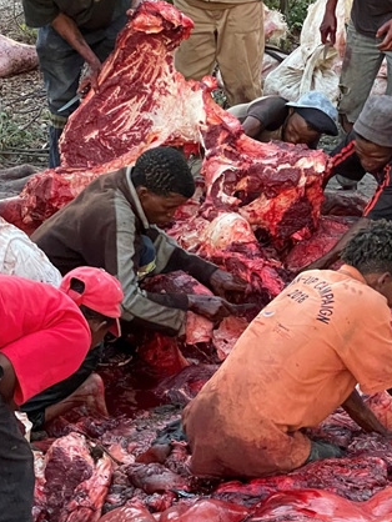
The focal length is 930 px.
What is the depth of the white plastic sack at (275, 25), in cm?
884.4
